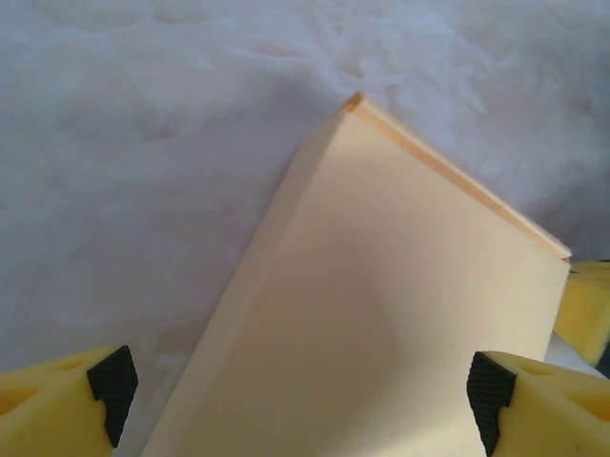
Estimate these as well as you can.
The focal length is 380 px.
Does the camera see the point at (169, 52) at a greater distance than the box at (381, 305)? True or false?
true

